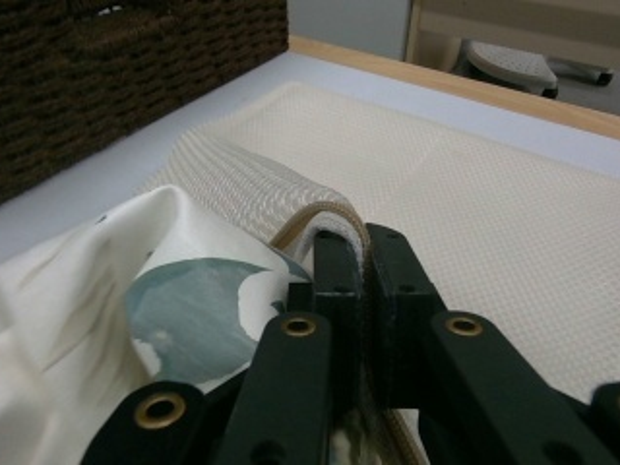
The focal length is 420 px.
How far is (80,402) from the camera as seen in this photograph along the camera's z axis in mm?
121

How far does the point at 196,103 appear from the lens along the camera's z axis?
0.36 m

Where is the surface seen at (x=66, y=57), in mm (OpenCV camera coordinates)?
(-152, -110, 264)

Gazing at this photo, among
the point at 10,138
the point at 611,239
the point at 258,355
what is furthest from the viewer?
the point at 10,138

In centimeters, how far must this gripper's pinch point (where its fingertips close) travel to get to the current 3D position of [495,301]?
12.3

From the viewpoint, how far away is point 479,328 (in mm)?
70

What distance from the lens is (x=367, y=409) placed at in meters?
0.08

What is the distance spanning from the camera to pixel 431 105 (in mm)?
352

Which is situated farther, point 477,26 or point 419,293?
point 477,26

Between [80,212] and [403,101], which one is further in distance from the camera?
[403,101]

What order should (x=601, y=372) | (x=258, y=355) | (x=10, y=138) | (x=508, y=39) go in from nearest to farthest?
(x=258, y=355) → (x=601, y=372) → (x=10, y=138) → (x=508, y=39)

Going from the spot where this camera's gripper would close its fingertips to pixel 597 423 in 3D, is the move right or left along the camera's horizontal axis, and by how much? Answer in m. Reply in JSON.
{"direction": "right", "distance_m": 0.028}

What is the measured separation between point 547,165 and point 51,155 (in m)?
0.33

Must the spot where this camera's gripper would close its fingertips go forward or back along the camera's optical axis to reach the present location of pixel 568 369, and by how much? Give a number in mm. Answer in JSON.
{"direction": "forward", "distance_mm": 64}

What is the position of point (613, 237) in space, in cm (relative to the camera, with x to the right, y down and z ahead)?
(17.2, 0.3, 23.3)

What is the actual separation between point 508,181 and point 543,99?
175 mm

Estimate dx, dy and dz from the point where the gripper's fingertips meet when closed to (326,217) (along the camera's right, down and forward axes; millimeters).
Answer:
(-7, -10, 5)

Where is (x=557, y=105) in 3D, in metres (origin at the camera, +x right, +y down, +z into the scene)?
(0.228, -0.117, 0.381)

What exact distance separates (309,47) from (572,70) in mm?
1686

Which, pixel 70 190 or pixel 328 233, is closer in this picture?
pixel 328 233

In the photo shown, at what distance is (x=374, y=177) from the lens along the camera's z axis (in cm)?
27.8

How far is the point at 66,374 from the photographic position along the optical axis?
0.409 ft

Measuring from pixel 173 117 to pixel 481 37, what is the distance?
1204mm

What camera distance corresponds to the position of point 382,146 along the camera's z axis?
0.30 metres

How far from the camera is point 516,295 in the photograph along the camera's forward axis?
205mm

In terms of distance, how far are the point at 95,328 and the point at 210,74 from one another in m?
0.29

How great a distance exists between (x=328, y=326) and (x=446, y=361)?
2.0 centimetres
